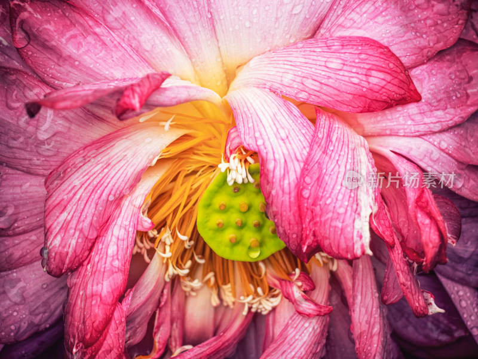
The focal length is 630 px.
Operator: need width of the green seed pod located at (236, 220)
A rough figure will do.
Robot: 34 mm or so.
Operator: From this vantage point, how far off is the wilted petal located at (333, 74)? A rough figure will do.
Robot: That's 189 mm.
